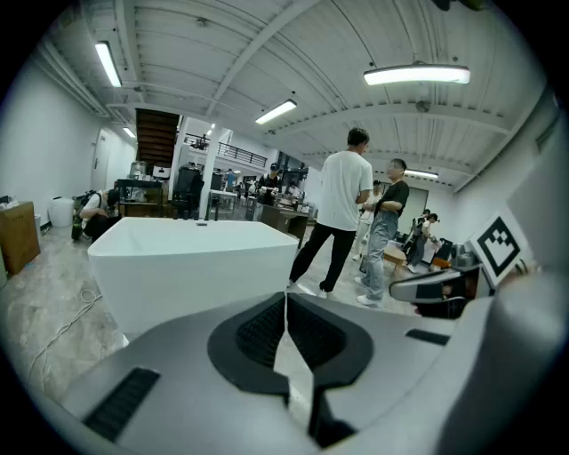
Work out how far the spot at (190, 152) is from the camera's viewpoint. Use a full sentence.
Along the camera's viewing axis, the spot at (190, 152) is 642.8 cm out.
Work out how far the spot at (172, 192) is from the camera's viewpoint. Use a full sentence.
Along the camera's viewing axis, the spot at (172, 192) is 292.4 cm out.
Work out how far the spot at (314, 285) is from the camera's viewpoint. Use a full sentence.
Along the camera's viewing axis, the spot at (314, 285) is 156.8 cm out.
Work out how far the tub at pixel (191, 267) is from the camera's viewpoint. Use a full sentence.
Along the camera's viewing axis, the tub at pixel (191, 267) is 65.0 cm out.
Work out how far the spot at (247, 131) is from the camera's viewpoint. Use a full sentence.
Along the camera's viewing axis, the spot at (247, 131) is 354.2 cm out.
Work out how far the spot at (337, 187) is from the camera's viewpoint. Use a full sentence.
Along the camera's viewing axis, the spot at (337, 187) is 115.0 cm out.
